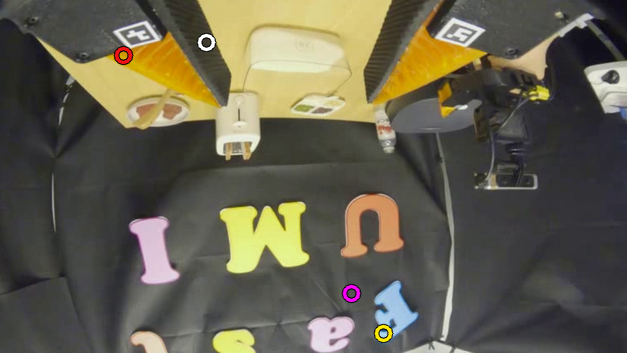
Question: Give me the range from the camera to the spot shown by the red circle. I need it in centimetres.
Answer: About 8.1cm.

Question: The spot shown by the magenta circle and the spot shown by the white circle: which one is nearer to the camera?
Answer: The spot shown by the white circle.

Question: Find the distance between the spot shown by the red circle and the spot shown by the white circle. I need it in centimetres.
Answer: About 4.1cm.

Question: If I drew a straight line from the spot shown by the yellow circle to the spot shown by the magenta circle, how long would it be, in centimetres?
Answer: About 39.7cm.

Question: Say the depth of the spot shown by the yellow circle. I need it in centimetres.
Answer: About 119.4cm.

